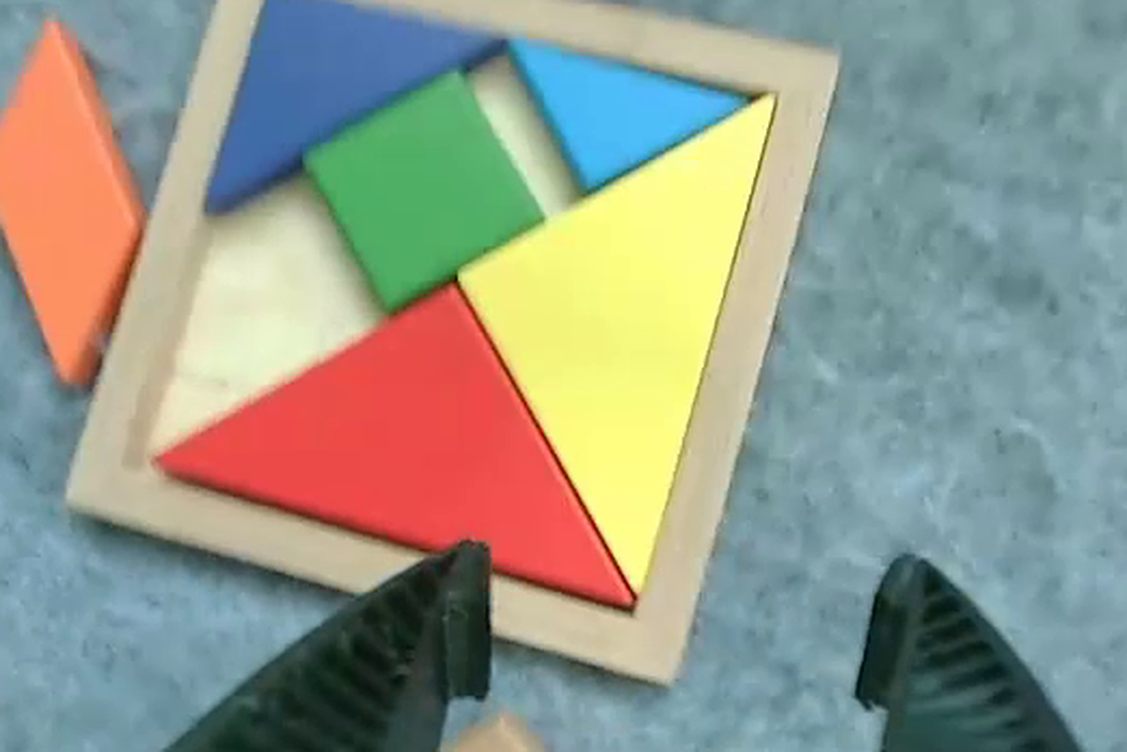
**Question:** Find the depth of the square wooden tray at column 732, row 387.
**Answer:** 17.8 centimeters.

**Question:** Find the depth of the green square at column 424, row 189.
**Answer:** 18.5 centimeters.

**Question:** Find the depth of the small light blue triangle at column 614, row 109.
**Answer:** 18.4 centimeters.

**Question:** Find the depth of the large yellow triangle at column 635, row 329.
**Answer:** 18.0 centimeters.

**Question:** Find the depth of the grey felt-covered counter at column 1002, row 299.
**Answer:** 18.3 centimeters.

